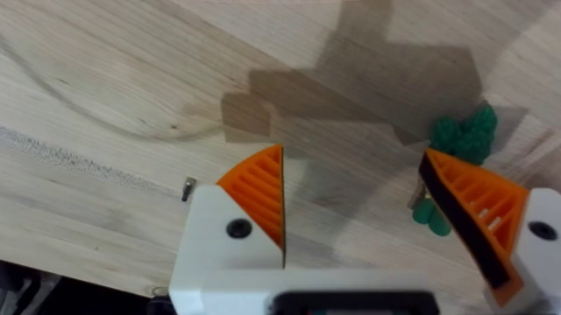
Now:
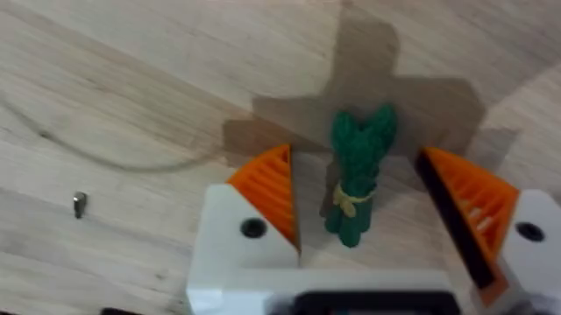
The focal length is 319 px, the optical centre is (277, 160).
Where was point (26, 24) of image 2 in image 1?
[191, 30]
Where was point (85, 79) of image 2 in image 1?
[228, 78]
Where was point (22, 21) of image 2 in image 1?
[188, 27]
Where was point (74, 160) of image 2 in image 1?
[195, 149]
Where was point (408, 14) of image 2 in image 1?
[542, 29]
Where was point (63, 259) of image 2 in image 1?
[155, 236]
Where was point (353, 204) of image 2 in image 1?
hidden
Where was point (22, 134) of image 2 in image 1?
[155, 125]
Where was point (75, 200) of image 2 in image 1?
[188, 185]
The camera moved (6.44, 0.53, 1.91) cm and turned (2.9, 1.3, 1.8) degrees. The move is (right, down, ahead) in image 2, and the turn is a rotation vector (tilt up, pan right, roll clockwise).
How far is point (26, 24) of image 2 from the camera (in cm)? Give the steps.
Match in image 1: (191, 30)
Lens distortion: small
With the camera's turn undone = (191, 30) rotated by (-2.9, -1.3, -1.8) degrees = (181, 51)
Disparity in x = 181 - 26 = 155 px
Pixels from centre = 181 - 277 = -96 px
Depth = (focal length * move right - pixels from centre * move ahead) / disparity = (319 * 6.44 - (-96) * 1.91) / 155 = (2054.36 - (-183.36)) / 155 = 2237.72 / 155 = 14.4 cm
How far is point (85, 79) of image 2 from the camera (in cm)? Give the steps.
Match in image 1: (228, 78)
Lens distortion: small
With the camera's turn undone = (228, 78) rotated by (-2.9, -1.3, -1.8) degrees = (219, 96)
Disparity in x = 219 - 85 = 134 px
Pixels from centre = 219 - 277 = -58 px
Depth = (focal length * move right - pixels from centre * move ahead) / disparity = (319 * 6.44 - (-58) * 1.91) / 134 = (2054.36 - (-110.78)) / 134 = 2165.14 / 134 = 16.2 cm
